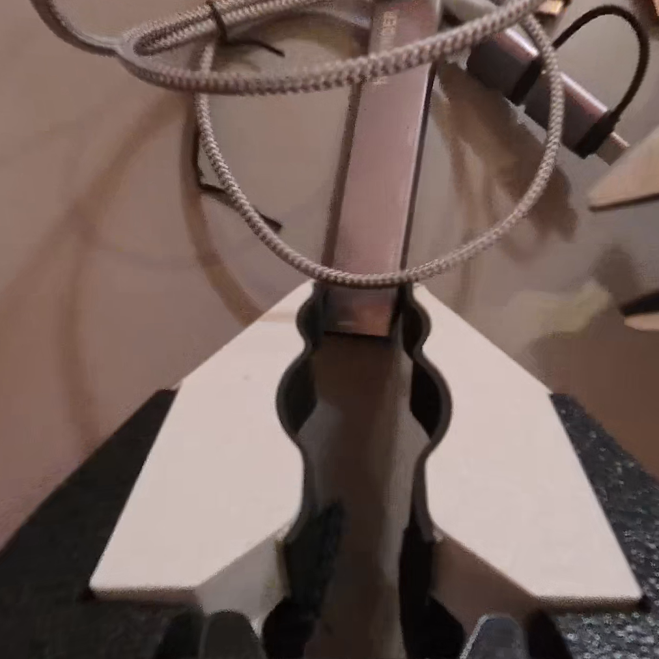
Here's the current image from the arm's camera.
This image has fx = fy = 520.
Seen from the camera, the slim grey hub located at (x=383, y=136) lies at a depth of 15.6cm.
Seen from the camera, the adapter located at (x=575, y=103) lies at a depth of 15.4cm.
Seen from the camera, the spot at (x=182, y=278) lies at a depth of 15.4cm.
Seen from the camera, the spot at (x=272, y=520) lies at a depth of 7.1cm.
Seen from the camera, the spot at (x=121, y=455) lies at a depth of 8.3cm.
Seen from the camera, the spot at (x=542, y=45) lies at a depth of 15.3cm.
